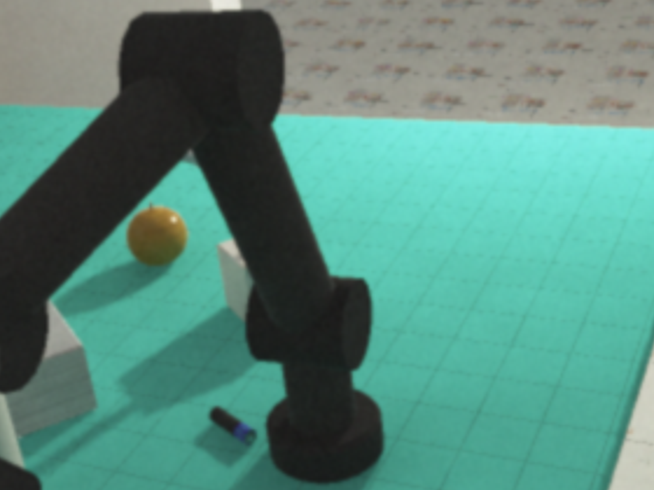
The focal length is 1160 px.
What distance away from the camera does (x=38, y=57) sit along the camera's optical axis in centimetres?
244.2

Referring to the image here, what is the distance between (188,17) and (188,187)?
2.552 feet

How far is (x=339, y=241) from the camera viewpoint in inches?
49.63

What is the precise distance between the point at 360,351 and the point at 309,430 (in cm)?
7.7

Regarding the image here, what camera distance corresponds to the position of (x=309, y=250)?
2.614 feet

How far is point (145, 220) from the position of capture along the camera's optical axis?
4.013ft

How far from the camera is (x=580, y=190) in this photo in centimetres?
130.7

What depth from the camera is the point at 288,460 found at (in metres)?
0.896

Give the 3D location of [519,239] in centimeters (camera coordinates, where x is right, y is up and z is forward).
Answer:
(19.8, 0.6, 122.1)

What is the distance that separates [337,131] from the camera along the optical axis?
5.062 ft

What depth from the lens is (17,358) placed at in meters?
0.644

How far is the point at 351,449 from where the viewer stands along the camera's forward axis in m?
0.886

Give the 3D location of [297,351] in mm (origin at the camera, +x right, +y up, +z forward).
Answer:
(-22, -79, 854)

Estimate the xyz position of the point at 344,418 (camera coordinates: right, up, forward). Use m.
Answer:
(0.013, -0.135, 0.899)
